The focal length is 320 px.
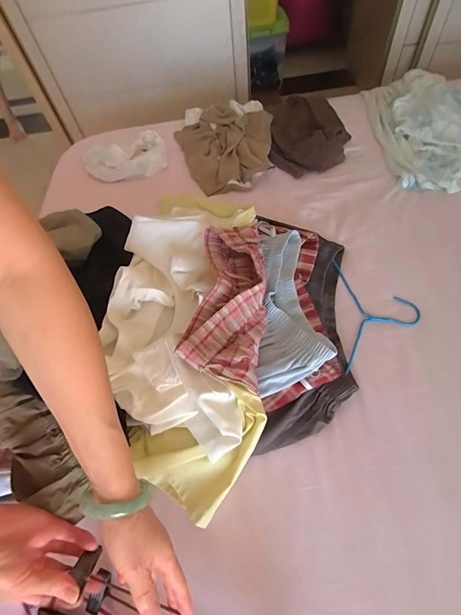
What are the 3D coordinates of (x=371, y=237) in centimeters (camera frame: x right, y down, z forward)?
(28.6, -14.3, 65.4)

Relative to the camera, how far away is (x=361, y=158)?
0.833m

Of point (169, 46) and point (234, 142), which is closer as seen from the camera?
point (234, 142)

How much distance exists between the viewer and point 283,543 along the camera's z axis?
42.5cm

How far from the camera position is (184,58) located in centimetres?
122.3

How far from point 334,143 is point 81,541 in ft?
2.904

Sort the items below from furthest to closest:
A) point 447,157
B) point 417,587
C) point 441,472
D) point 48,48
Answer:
point 48,48 → point 447,157 → point 441,472 → point 417,587

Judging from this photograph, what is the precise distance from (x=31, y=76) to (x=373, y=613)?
1701 millimetres

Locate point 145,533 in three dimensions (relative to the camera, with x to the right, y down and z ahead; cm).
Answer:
(-7.9, 21.0, 29.9)

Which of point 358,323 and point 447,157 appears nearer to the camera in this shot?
point 358,323

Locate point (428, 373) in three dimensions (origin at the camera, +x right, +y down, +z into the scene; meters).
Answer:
(0.325, 0.108, 0.527)

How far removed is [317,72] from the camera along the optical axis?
6.363 ft

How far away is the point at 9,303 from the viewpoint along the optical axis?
0.827 ft

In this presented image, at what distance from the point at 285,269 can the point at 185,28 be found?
110.7 cm

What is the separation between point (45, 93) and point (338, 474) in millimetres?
1556

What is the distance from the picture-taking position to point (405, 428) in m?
0.488

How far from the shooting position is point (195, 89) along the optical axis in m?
1.299

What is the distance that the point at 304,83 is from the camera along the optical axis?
2.006m

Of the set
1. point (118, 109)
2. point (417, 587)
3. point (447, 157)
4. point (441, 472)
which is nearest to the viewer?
point (417, 587)

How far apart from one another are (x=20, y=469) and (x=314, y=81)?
7.783 ft

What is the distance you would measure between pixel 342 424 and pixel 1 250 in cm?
48.5

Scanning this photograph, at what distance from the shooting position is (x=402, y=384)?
523mm
